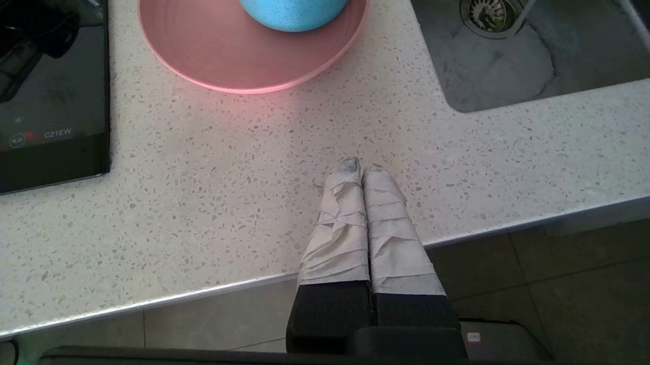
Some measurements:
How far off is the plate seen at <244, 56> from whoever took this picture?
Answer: about 30.1 centimetres
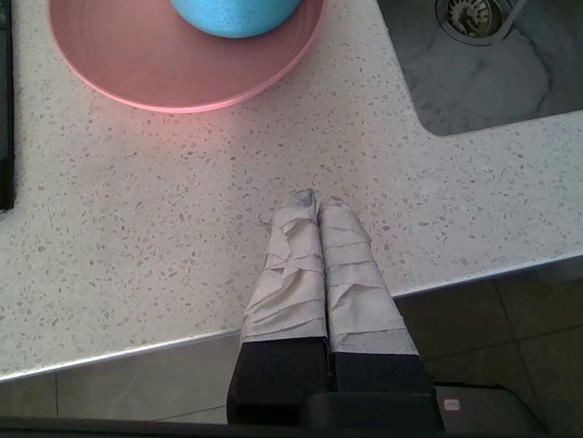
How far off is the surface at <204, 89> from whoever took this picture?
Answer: about 28.7 centimetres
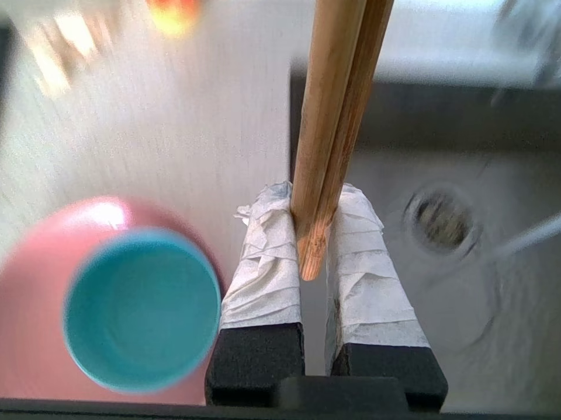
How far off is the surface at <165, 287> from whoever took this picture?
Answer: about 31.9 centimetres
